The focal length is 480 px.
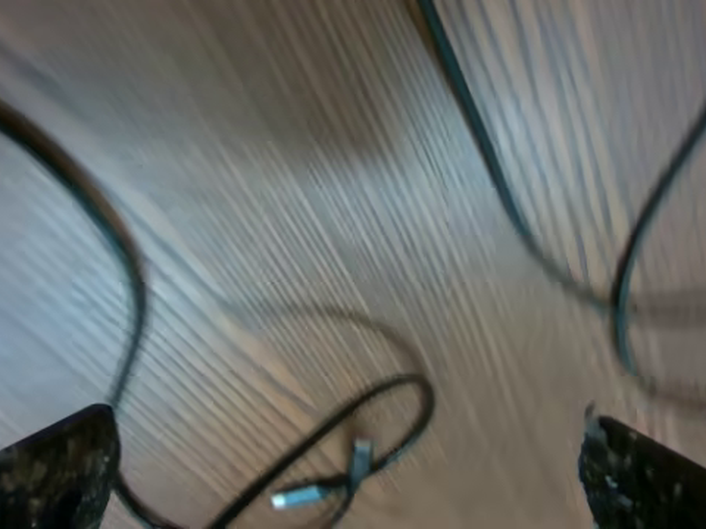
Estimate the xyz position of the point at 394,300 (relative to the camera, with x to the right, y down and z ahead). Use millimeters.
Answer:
(18, 16, 209)

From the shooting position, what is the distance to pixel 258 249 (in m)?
0.19

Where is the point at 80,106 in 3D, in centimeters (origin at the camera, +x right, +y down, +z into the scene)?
(-9.2, -5.3, 16.1)

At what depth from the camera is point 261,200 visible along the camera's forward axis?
182 millimetres

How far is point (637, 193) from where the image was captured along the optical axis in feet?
0.63

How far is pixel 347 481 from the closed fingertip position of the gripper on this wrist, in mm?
196

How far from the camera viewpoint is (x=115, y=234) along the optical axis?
185mm

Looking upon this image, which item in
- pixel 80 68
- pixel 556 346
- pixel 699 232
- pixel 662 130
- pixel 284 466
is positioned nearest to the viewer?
pixel 80 68

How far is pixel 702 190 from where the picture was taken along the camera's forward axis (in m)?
0.19

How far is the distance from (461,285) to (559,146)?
6.8cm

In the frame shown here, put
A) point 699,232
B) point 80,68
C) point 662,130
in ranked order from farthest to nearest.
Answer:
1. point 699,232
2. point 662,130
3. point 80,68

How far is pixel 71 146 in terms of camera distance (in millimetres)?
167

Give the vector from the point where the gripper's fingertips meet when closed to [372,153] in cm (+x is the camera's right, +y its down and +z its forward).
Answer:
(0.8, -7.5, 8.1)

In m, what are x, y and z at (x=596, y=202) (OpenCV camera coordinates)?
(0.098, -0.025, 0.191)

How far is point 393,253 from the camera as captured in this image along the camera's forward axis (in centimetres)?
19.7

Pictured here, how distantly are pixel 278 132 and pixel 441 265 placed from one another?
3.36 inches

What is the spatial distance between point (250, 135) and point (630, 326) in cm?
19.3

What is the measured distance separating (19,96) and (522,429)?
0.27m

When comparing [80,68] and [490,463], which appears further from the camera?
[490,463]

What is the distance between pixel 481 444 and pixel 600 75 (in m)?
0.19

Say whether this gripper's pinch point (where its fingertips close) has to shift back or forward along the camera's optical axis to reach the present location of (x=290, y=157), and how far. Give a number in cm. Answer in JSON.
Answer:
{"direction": "forward", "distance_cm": 7.9}

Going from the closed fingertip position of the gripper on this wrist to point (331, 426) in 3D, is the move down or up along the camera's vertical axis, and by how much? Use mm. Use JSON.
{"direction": "down", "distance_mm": 50}

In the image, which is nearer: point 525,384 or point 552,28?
point 552,28

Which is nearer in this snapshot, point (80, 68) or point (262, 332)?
point (80, 68)

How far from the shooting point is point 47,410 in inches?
9.04

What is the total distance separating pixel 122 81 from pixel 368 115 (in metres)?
0.08

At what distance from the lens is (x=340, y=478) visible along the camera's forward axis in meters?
0.27
